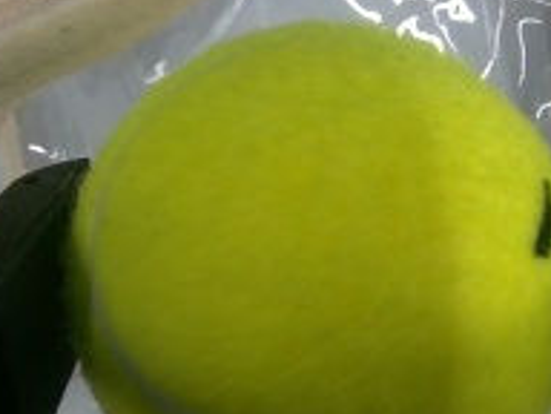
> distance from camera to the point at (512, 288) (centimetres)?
I'd estimate 7.5 centimetres.
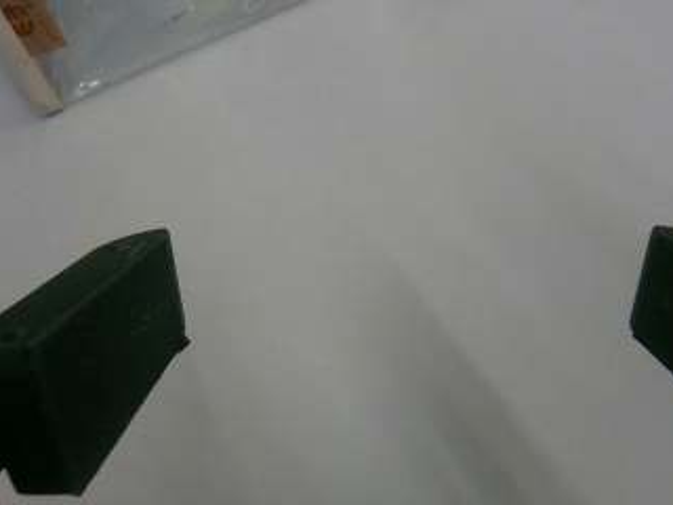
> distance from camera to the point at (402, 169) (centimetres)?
I'd estimate 20.7 centimetres.
